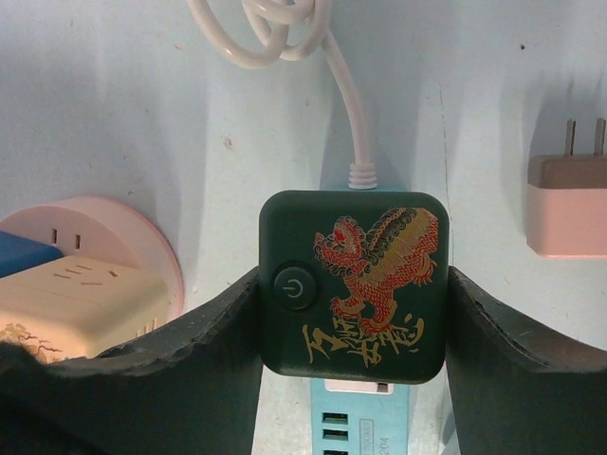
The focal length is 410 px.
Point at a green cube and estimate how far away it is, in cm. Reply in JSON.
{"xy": [368, 256], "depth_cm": 11.5}
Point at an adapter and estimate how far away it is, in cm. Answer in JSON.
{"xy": [583, 205], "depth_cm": 17.3}
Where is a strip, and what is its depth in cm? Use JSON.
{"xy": [358, 427], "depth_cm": 17.9}
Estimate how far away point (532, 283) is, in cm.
20.9
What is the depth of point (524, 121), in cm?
19.4
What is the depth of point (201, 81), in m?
0.21
